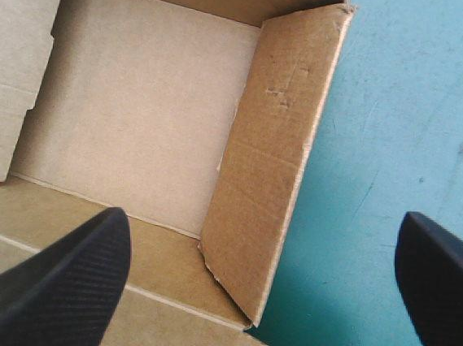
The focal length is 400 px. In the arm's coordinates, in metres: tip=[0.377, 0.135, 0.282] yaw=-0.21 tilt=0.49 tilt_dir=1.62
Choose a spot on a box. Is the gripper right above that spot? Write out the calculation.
Box: at (189, 70)
Spot straight below the gripper: (283, 212)
Error right in the image ≈ -0.084 m
Error up in the image ≈ 0.104 m
Image right, in the arm's axes = (cos(yaw), sin(yaw)) = (cos(-0.21), sin(-0.21)) = (0.978, -0.208)
Image up, in the arm's axes = (-sin(yaw), cos(yaw)) = (0.208, 0.978)
Move = error right × image right + error up × image up = -0.084 × (0.978, -0.208) + 0.104 × (0.208, 0.978) = (-0.061, 0.119) m
Target = tip + move = (0.377, 0.135) + (-0.061, 0.119) = (0.316, 0.254) m
Distance to move = √((-0.061)² + 0.119²) = 0.134 m
Lined up (within 0.02 m)? 0.134 ≥ 0.02, so no
